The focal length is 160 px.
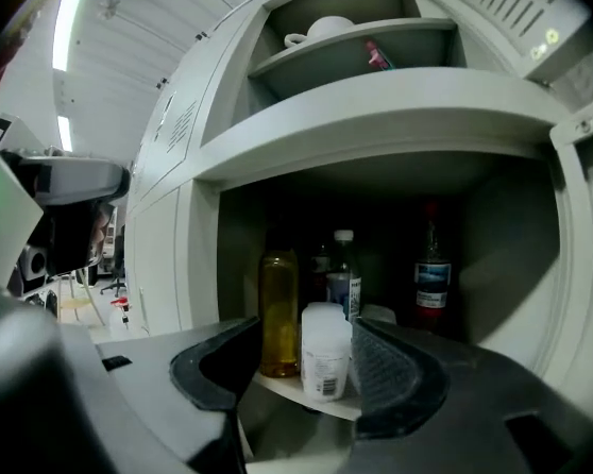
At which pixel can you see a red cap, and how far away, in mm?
(430, 209), 219 mm

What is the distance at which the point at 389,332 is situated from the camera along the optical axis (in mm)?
64

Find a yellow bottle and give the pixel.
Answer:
(278, 311)

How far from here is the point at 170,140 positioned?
0.186m

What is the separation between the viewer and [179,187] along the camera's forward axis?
0.142m

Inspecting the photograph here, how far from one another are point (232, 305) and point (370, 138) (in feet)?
0.733

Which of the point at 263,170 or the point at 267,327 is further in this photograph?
the point at 267,327

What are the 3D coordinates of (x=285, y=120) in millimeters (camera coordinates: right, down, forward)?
(-7, -65, 79)

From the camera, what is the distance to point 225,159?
0.102 m

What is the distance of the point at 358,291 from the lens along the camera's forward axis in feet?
0.751

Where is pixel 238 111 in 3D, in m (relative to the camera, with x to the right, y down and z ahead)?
(-0.073, -0.156, 0.165)

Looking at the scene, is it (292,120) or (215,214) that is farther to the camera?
(215,214)

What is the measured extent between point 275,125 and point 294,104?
0.017m

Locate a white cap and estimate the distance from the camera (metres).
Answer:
(343, 235), 0.243 metres

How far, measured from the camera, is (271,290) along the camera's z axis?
0.156 m

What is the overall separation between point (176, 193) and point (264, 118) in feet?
0.398

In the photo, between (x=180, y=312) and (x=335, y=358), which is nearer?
(x=335, y=358)

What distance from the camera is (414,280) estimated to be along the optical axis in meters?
0.226

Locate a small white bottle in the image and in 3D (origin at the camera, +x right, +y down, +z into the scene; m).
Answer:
(326,354), at (0.023, 0.092, 0.107)

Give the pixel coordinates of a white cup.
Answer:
[331, 29]

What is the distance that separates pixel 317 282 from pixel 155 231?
0.322m

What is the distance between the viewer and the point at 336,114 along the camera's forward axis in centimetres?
6.4
